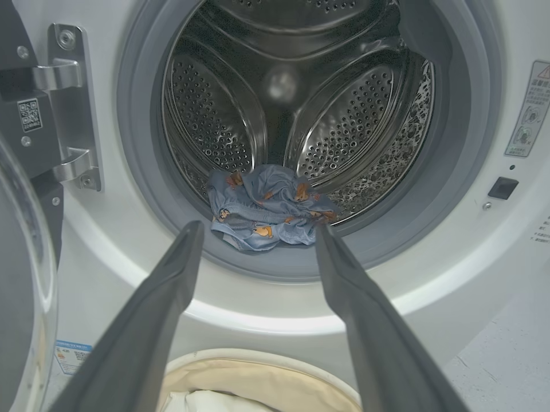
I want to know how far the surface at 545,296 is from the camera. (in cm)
93.1 cm
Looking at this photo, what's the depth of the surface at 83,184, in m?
0.275 m
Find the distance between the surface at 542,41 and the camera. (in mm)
209 mm
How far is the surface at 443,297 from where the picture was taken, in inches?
13.6 in
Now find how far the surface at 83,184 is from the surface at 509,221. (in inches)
17.5 in
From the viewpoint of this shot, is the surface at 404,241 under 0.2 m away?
nope
